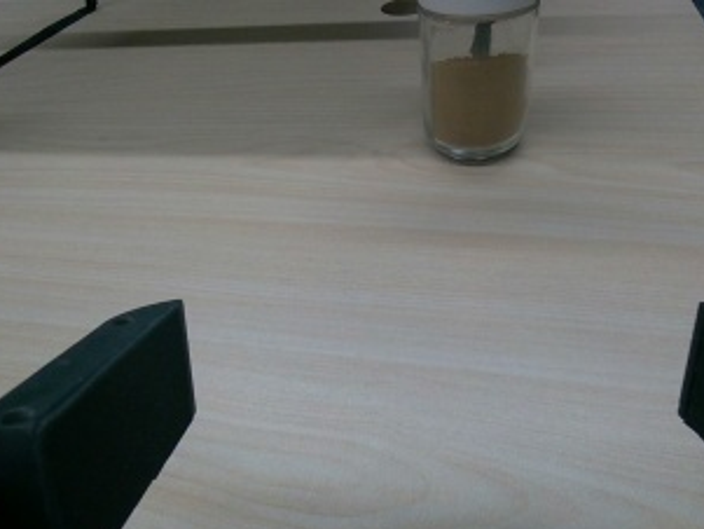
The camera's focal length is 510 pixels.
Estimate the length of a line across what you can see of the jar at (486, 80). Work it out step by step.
Physical size ≈ 5.2 cm
Endpoints: (424, 80), (529, 80)
Size in the image = 529 − 424 = 105 px
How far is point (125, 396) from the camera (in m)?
0.071
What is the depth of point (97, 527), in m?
0.065
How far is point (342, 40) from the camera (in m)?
0.414
